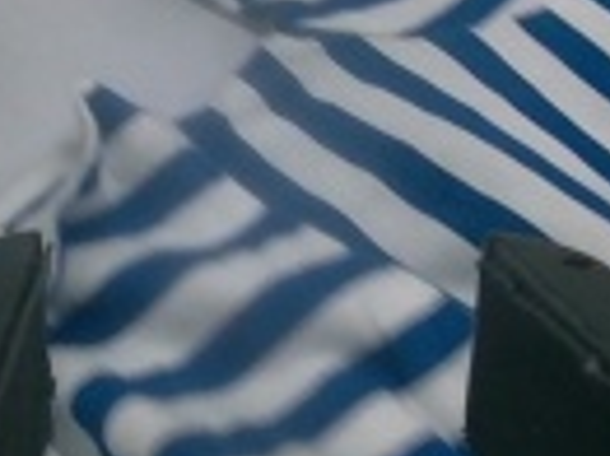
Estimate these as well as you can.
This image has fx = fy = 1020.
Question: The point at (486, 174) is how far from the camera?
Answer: Approx. 20cm.

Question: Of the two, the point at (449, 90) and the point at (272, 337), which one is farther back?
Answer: The point at (449, 90).

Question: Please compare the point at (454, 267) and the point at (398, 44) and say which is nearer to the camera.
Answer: The point at (454, 267).

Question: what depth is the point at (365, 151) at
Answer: Approx. 20cm.

